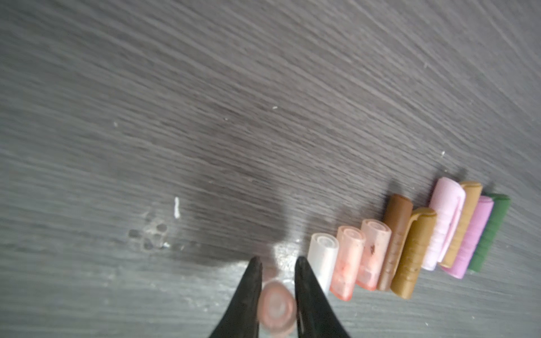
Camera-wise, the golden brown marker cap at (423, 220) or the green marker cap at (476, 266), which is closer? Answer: the golden brown marker cap
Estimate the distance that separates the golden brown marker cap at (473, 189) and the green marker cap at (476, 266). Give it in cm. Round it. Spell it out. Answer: six centimetres
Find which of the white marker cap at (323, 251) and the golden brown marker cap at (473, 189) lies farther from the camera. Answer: the golden brown marker cap
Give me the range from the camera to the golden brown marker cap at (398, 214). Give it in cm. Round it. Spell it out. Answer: eleven centimetres
